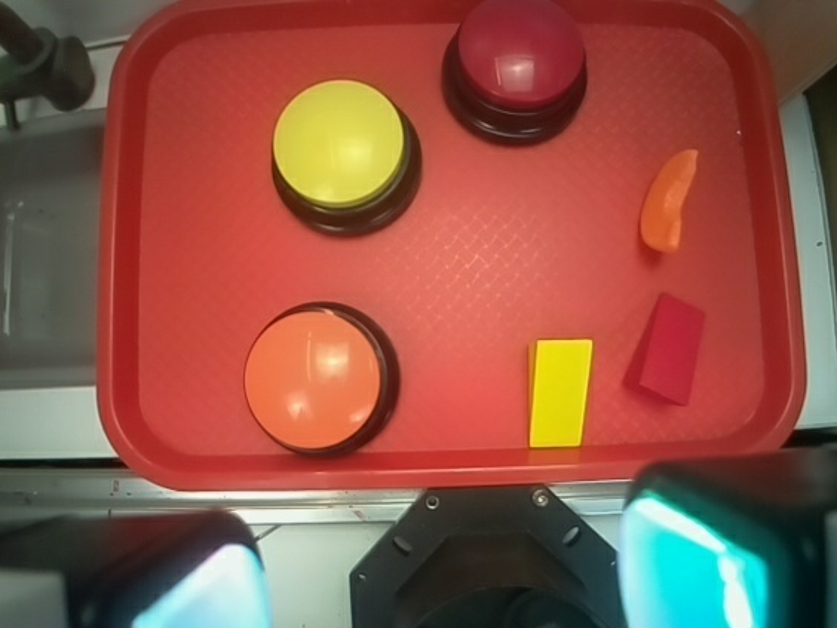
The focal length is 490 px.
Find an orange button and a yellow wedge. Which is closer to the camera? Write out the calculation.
Orange button: at (310, 373), depth ≈ 24.4 cm
Yellow wedge: at (560, 392), depth ≈ 27.9 cm
Compare the depths: 24.4 < 27.9
Closer to the camera: orange button
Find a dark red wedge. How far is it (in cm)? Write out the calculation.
Pixel: (667, 348)
Edges: (659, 396), (685, 303)
Span in the image = √((685 − 659)² + (396 − 303)²) = 97 px
Real span ≈ 5.9 cm
Distance = focal length × real span / span in the image = 490 × 5.9 / 97 = 29.8 cm
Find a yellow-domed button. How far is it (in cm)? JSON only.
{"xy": [342, 147], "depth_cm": 26.6}
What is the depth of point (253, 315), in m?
0.290
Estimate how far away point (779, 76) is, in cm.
28.7
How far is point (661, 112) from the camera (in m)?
0.303
